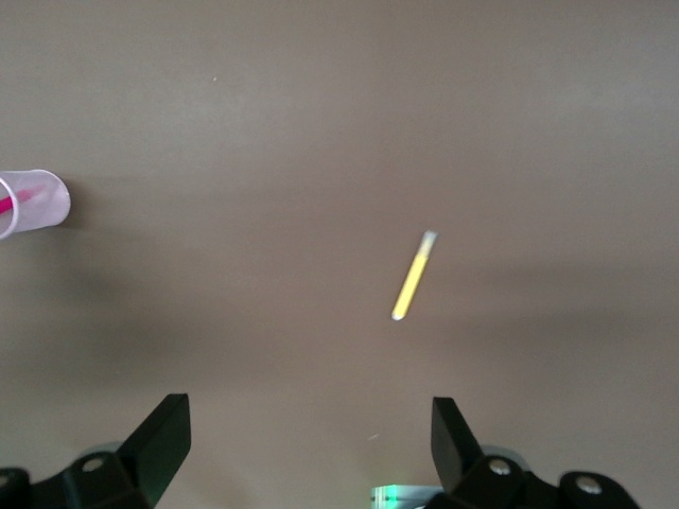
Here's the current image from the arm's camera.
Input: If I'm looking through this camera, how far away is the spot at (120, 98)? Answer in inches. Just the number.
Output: 21.7
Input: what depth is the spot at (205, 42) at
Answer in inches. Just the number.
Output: 20.8
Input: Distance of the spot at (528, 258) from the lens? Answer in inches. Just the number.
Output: 21.9
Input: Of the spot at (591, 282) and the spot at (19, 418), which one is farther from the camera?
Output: spot at (19, 418)
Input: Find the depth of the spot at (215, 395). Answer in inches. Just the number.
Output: 25.2
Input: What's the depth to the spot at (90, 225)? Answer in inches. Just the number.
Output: 23.4
